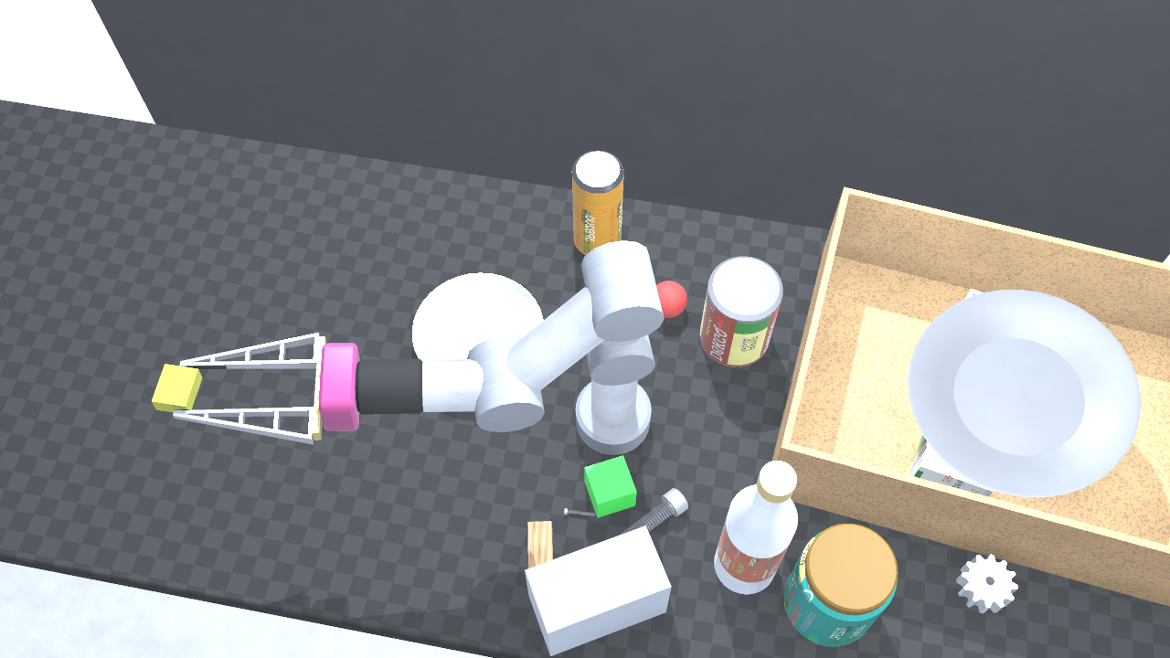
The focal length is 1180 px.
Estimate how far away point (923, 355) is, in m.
1.152
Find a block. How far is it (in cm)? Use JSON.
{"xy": [539, 542], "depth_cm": 113.1}
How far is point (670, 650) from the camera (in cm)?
110.6
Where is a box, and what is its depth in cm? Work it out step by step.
Location: (598, 590)
Endpoints: (535, 613), (662, 566)
Apparent span = sqrt((662 - 535)^2 + (613 - 566)^2) = 135 px
Actual span ≈ 12.0 cm
Depth = focal length * actual span / apparent span = 1180 * 12.0 / 135 = 104.9 cm
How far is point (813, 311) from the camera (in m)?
1.142
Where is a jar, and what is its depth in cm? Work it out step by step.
Location: (840, 585)
Endpoints: (802, 553), (878, 616)
Apparent span = sqrt((878 - 802)^2 + (616 - 553)^2) = 99 px
Actual span ≈ 8.4 cm
Depth = focal length * actual span / apparent span = 1180 * 8.4 / 99 = 100.1 cm
